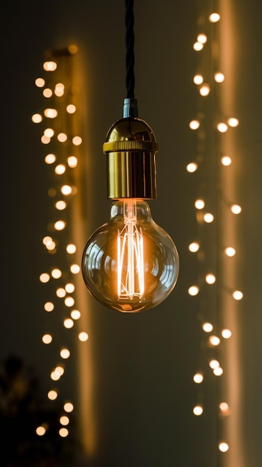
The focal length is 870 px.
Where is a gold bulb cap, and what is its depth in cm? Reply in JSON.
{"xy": [131, 160], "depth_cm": 70.9}
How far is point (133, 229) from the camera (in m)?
0.742
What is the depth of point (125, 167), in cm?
70.9
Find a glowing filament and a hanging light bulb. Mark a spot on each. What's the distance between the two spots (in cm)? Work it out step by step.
Glowing filament: at (130, 256), depth ≈ 72.2 cm
Hanging light bulb: at (131, 227), depth ≈ 73.8 cm
Offset in the image plane ≈ 2.4 cm
Depth offset = 73.8 - 72.2 = 1.6 cm
Distance = √(offset in the image plane² + depth offset²) = √(2.4² + 1.6²) = 2.9 cm
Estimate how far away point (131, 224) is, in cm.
73.9
